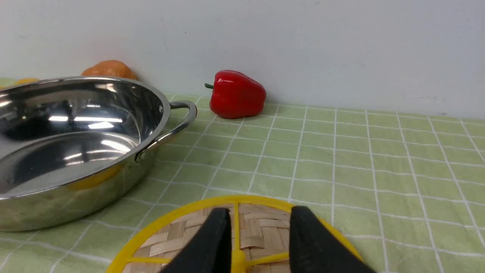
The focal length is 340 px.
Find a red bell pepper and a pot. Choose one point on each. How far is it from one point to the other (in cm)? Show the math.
Red bell pepper: pixel (238, 98), depth ≈ 51.1 cm
Pot: pixel (83, 123), depth ≈ 48.7 cm
Offset across the image ≈ 22.1 cm
Depth offset = 51.1 - 48.7 = 2.4 cm
Distance = sqrt(offset across the image^2 + depth offset^2) = sqrt(22.1^2 + 2.4^2) = 22.2 cm
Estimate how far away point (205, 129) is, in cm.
51.7
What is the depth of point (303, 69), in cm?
53.9
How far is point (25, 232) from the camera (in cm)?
34.8
